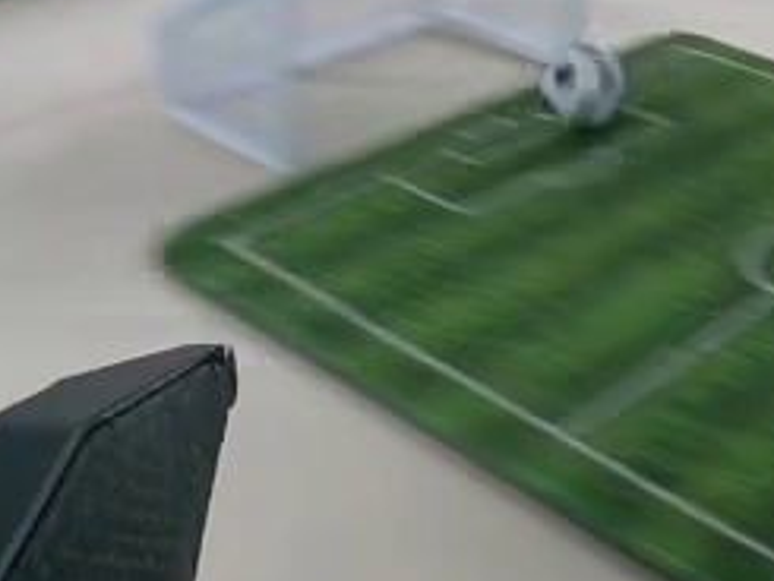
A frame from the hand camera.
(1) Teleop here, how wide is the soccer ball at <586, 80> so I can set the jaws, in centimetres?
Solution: The span of the soccer ball at <586, 80> from edge to edge is 2.4 centimetres.
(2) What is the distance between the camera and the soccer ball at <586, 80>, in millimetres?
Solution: The estimated depth of the soccer ball at <586, 80> from the camera is 345 millimetres.
